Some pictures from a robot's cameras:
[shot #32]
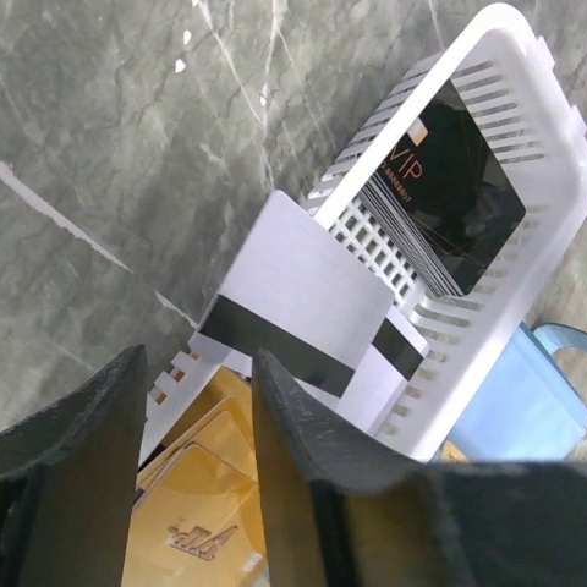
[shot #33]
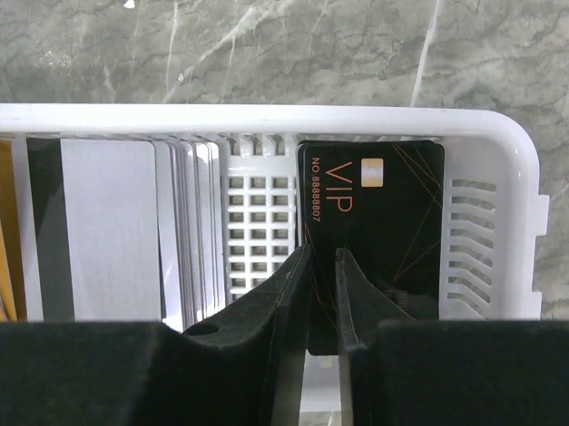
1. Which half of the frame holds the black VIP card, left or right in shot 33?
Right
